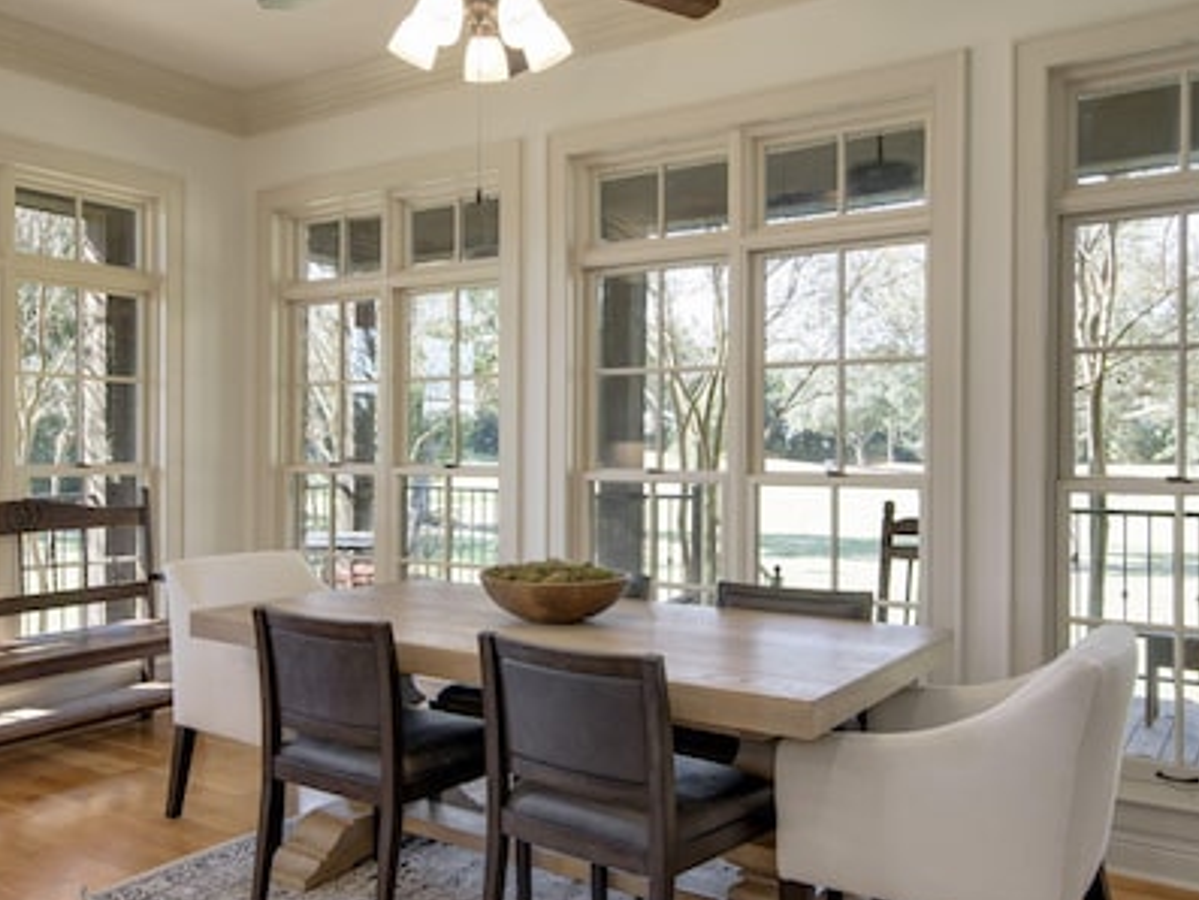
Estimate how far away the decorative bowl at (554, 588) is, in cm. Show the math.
Edges: (480, 583), (628, 583)
Real span ≈ 38.3 cm
Span in pixels = 628 - 480 = 148 px
Focal length ≈ 1080 px
Distance = focal length * real span / span in pixels = 1080 * 38.3 / 148 = 279.5 cm
